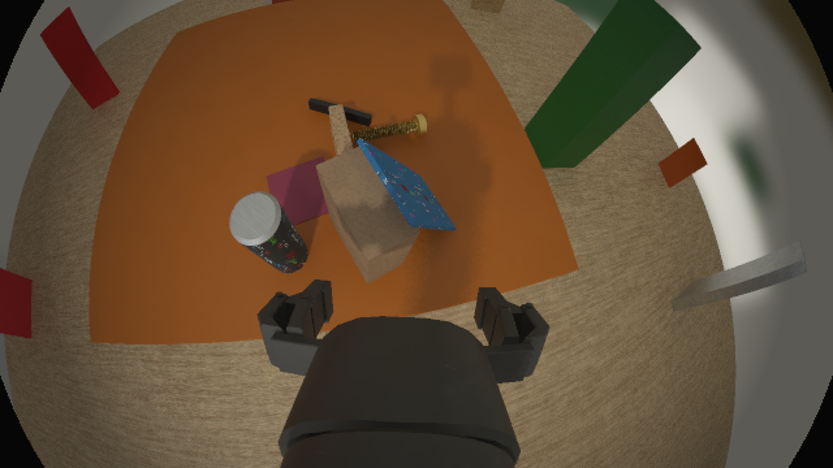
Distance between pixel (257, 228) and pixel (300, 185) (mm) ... 175
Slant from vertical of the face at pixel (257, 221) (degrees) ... 90
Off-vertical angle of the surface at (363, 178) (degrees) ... 90
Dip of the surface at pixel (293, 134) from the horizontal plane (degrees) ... 0
